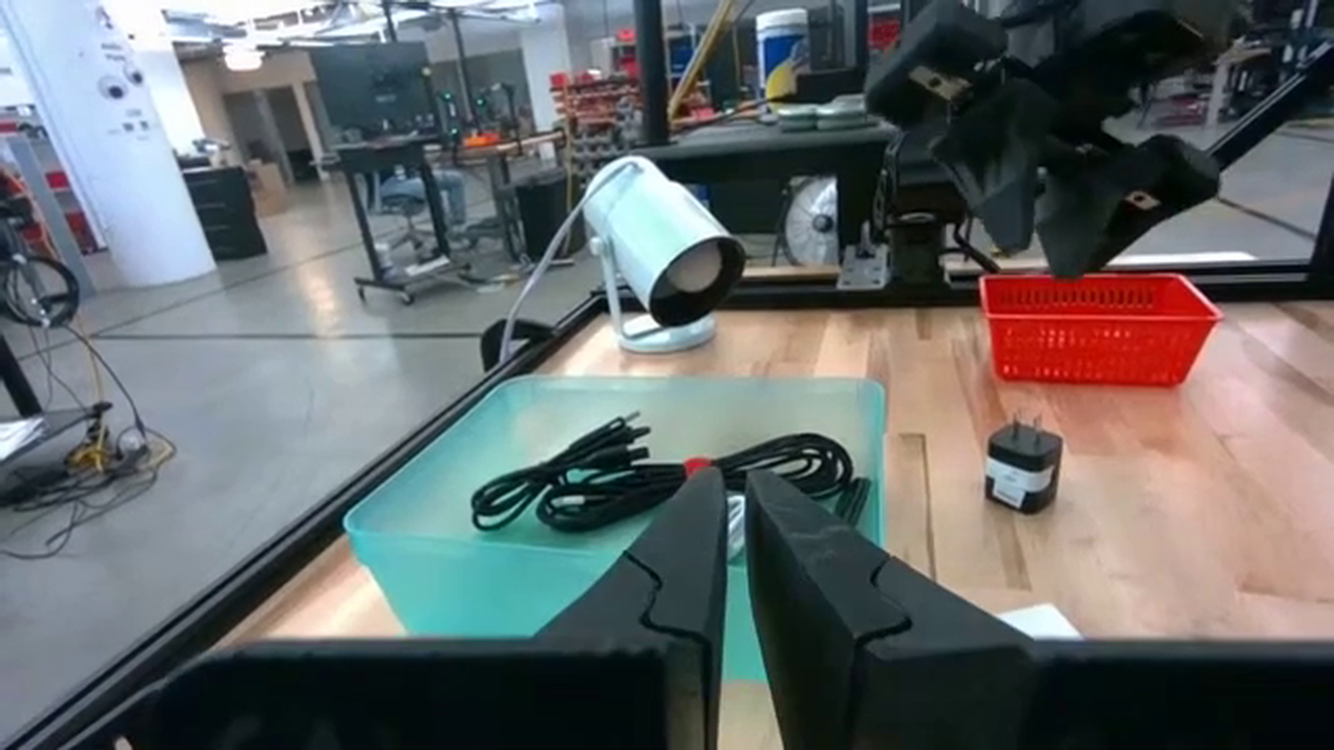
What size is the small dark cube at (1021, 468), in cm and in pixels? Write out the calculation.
Real size: about 5.4 cm
Endpoints: (1016, 510), (1028, 423)
Apparent size = sqrt((1028 - 1016)^2 + (510 - 423)^2) = 88 px
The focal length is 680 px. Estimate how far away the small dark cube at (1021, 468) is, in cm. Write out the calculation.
Distance = focal length * real size / apparent size = 680 * 5.4 / 88 = 41.7 cm
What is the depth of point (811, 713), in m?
0.071
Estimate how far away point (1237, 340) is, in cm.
62.3
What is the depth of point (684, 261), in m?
0.699
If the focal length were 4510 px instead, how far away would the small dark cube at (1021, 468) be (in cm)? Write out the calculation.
Distance = focal length * real size / apparent size = 4510 * 5.4 / 88 = 276.8 cm
